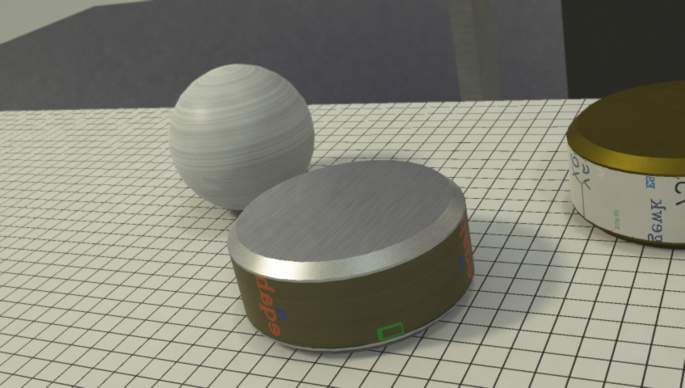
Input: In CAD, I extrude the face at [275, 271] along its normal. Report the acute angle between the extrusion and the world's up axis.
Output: ~45 deg
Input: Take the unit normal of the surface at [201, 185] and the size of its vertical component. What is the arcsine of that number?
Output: ~14 deg
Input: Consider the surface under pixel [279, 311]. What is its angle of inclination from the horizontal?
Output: ~90 deg
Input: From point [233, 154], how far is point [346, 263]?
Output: ~11.1cm
